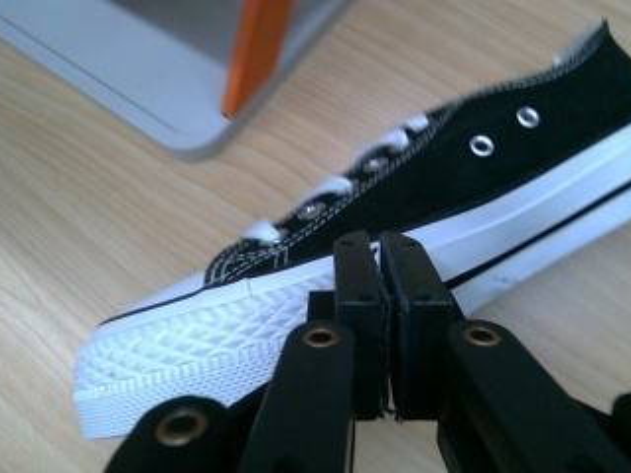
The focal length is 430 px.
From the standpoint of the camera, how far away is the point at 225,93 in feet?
0.707

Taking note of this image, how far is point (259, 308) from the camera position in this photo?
0.128 metres

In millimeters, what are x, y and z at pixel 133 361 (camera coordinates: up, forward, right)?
(-36, 127, -53)

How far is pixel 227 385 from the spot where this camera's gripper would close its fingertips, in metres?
0.051

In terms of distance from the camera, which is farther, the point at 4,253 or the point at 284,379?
the point at 4,253

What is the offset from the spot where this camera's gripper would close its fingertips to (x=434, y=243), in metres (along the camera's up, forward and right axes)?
(0.004, 0.025, 0.024)

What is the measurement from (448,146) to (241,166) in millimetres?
119

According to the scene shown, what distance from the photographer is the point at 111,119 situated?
0.243 meters

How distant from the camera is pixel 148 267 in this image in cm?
21.6

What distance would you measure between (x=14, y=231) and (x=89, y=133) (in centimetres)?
6.4

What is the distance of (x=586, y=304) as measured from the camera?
20.3cm

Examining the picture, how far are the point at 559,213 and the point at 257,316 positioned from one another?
0.104 meters

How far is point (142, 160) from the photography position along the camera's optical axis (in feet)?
0.770

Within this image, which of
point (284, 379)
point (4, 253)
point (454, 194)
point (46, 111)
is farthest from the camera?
point (46, 111)

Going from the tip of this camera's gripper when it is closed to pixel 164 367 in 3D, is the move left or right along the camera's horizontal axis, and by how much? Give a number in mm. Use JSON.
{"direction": "left", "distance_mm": 57}

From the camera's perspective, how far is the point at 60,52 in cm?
25.3

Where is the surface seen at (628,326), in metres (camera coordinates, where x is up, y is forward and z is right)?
(-0.044, 0.199, 0.152)

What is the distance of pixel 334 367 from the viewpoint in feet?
0.207

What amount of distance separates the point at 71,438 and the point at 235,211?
4.92 inches

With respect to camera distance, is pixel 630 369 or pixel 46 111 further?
pixel 46 111

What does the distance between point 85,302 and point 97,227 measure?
0.125 ft

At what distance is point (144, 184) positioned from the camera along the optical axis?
0.230 meters

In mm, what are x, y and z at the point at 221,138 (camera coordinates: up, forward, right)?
(53, 233, -50)

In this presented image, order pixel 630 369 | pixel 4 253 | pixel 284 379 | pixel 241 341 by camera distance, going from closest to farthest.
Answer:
1. pixel 284 379
2. pixel 241 341
3. pixel 630 369
4. pixel 4 253

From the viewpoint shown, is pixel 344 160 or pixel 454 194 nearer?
pixel 454 194

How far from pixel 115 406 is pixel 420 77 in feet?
0.720

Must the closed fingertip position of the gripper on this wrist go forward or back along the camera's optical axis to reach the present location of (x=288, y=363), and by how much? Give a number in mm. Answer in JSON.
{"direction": "back", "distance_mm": 48}
